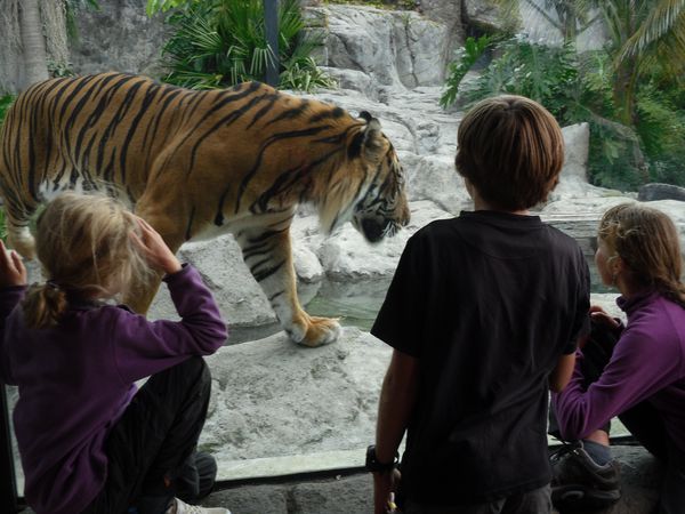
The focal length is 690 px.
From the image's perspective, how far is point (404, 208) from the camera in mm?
2258

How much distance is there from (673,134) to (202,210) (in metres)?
1.44

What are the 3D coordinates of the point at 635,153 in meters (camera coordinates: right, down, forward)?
(0.91, -0.32, 2.14)

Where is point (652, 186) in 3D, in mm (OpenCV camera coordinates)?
(967, -219, 2146)

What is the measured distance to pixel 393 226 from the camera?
2.26 meters

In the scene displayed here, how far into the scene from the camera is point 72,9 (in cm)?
136

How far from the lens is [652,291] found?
1306 millimetres

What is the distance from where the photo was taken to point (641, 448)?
1.65 meters

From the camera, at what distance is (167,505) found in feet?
4.00

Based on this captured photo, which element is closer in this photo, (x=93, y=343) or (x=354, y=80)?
(x=93, y=343)

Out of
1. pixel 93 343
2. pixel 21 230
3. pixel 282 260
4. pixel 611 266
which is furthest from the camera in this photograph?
pixel 282 260

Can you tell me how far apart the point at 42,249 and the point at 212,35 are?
28.2 inches

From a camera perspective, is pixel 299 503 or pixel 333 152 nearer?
pixel 299 503

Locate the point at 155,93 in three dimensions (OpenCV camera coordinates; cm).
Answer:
(-52, -46, 192)

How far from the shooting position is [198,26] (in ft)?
5.11

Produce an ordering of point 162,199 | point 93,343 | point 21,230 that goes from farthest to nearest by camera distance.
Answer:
1. point 162,199
2. point 21,230
3. point 93,343

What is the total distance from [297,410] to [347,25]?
1.38 m

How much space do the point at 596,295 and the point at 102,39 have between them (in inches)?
64.2

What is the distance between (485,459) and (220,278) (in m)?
1.68

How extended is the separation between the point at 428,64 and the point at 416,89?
1.23ft

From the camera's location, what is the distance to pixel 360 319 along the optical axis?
246 centimetres

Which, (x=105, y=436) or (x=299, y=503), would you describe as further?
(x=299, y=503)

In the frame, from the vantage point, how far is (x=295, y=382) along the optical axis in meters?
2.11
